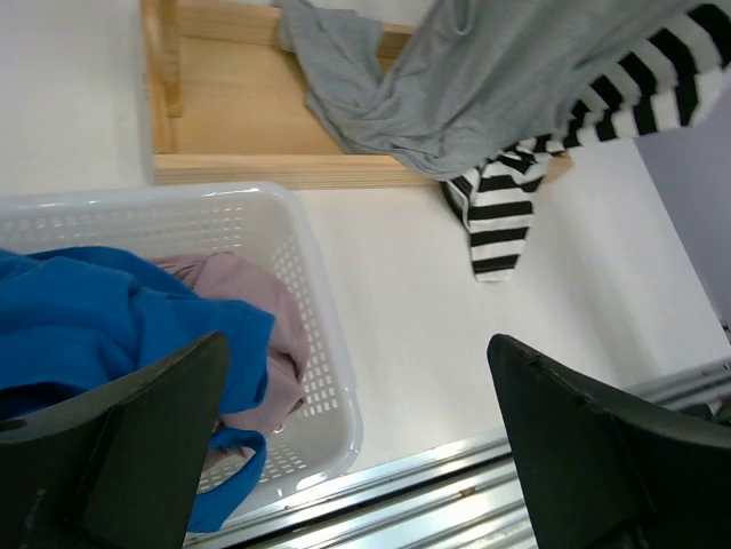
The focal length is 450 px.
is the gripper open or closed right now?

the gripper is open.

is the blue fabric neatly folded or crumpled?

crumpled, not folded

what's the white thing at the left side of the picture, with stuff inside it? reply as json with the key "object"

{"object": "plastic basket"}

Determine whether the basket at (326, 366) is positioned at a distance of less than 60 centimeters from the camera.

yes

